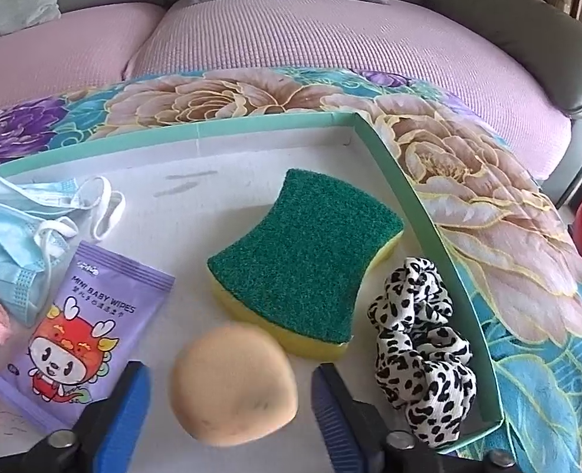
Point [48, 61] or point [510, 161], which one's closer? point [510, 161]
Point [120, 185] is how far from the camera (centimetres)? 23.7
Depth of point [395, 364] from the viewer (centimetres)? 13.5
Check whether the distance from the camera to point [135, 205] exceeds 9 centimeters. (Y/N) Y
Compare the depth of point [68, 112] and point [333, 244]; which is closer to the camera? point [333, 244]
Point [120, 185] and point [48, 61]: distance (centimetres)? 39.6
